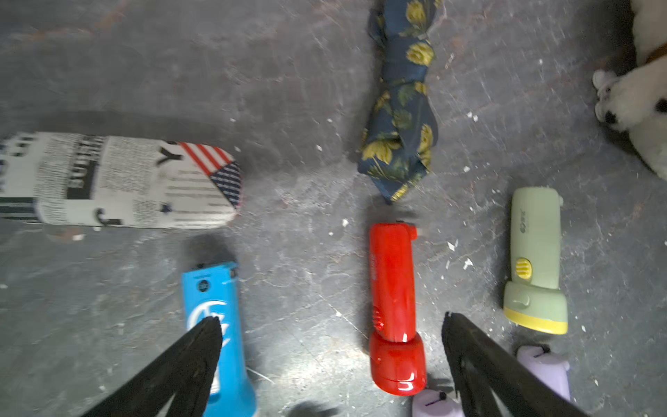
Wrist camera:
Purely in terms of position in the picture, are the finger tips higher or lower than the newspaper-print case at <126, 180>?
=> lower
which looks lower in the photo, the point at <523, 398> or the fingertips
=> the point at <523, 398>
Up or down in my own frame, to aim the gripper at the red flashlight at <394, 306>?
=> down
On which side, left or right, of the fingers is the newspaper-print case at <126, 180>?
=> left
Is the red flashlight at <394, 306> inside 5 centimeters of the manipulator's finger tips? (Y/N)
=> N
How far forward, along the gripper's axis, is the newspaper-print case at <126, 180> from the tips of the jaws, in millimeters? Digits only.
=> 81
